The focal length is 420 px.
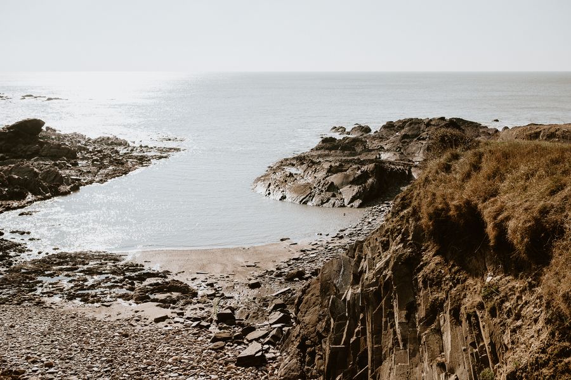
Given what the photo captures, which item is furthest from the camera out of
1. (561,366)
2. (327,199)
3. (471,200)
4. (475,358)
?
(327,199)

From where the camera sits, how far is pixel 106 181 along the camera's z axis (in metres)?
48.6

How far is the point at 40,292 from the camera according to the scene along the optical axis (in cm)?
2333

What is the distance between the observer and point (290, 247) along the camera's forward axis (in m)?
29.3

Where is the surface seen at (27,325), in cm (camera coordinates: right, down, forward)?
(-1213, 637, 1955)

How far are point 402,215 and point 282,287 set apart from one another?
9518mm

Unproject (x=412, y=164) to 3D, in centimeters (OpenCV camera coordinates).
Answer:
(1441, -291, 4706)

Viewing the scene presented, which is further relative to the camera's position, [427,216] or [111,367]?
[111,367]

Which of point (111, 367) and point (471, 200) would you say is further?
point (111, 367)

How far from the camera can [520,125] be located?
76.6 m

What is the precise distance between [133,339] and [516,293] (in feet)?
50.4

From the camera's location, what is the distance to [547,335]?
8742mm

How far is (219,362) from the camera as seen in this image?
1639 centimetres

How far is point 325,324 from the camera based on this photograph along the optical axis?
49.5 ft

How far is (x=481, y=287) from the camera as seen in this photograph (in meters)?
11.1

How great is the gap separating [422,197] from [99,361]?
557 inches

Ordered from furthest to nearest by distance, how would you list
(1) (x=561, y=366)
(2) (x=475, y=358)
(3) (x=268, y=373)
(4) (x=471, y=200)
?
1. (3) (x=268, y=373)
2. (4) (x=471, y=200)
3. (2) (x=475, y=358)
4. (1) (x=561, y=366)

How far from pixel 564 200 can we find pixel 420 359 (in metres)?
5.60

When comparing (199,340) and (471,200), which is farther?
(199,340)

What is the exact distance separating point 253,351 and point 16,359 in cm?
969

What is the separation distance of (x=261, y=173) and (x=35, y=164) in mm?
26737

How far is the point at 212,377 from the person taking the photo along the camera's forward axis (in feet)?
50.9

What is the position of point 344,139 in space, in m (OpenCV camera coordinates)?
(8.35, -7.26, 59.09)
